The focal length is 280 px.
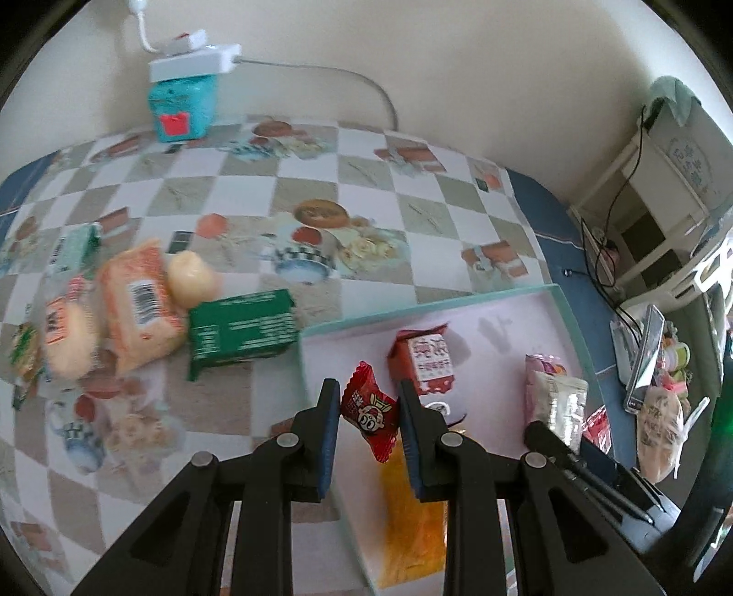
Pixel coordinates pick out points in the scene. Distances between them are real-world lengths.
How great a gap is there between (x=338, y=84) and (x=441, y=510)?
1.519ft

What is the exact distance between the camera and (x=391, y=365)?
0.200 m

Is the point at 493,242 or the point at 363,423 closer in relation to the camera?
the point at 363,423

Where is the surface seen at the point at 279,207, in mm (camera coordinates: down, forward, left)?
(-101, 244, 82)

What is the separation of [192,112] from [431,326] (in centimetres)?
36.3

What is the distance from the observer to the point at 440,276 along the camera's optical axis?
26.1cm

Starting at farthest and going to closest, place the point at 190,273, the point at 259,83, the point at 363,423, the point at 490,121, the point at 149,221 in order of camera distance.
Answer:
1. the point at 490,121
2. the point at 259,83
3. the point at 149,221
4. the point at 190,273
5. the point at 363,423

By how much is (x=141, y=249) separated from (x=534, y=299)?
395 mm

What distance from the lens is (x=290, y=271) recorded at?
0.220 metres

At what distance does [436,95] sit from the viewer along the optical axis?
0.312 meters

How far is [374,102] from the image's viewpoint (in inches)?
12.68

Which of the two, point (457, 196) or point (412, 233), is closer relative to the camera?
point (412, 233)

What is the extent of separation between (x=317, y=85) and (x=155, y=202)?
0.258m

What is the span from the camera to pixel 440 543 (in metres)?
0.120

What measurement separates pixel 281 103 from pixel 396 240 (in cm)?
27.3

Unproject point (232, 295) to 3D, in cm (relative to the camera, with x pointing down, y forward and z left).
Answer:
(-1.5, 19.8, 10.1)

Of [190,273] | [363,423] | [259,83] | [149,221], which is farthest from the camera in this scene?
[259,83]

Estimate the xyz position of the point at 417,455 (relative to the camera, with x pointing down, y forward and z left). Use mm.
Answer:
(43, 77, -16)

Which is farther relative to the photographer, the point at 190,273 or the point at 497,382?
the point at 497,382

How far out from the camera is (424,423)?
8.9 centimetres

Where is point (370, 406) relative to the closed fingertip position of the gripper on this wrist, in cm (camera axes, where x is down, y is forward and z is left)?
(0.3, -1.9, -0.2)

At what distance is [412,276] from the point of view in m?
0.251

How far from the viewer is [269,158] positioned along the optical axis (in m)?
0.273

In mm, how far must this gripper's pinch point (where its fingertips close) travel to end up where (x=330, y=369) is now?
67

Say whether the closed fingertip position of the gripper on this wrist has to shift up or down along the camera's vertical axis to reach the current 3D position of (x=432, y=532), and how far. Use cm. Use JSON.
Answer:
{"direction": "down", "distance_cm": 9.0}

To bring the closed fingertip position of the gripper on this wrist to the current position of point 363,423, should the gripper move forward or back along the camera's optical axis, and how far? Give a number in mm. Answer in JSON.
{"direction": "back", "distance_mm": 22}

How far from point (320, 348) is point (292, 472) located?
12.9cm
